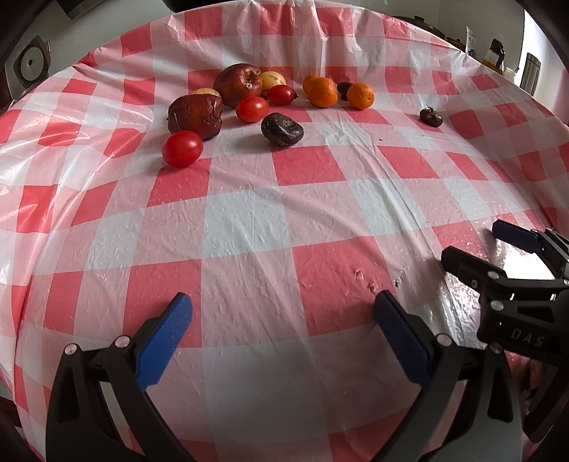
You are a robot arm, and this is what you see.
**Question:** Need depth of the surface at (335, 415) from the camera. Measure in cm. Round it.
**Answer:** 8cm.

**Question:** Is the surface at (385, 404) in front of the surface at (412, 237), as seen from the camera? Answer yes or no.
**Answer:** yes

**Question:** what is distance of the surface at (164, 120) to the camera
Measure in cm. Round it.
**Answer:** That's 25cm.

**Question:** How far is the surface at (352, 69) from where the picture was taken in cm? Round it.
**Answer:** Approximately 27cm.

**Question:** the camera and the surface at (238, 360) less than 20cm apart? Answer yes or no.
**Answer:** yes

**Question:** Tell me how far it is between the surface at (335, 415) and the surface at (458, 235). Measure in cm. Round it.
**Answer:** Estimated: 16cm.

**Question:** Compute the norm of the vector from the surface at (412, 237) to the surface at (164, 120). Measure in cm. Round it.
**Answer:** Around 34cm, point to point.

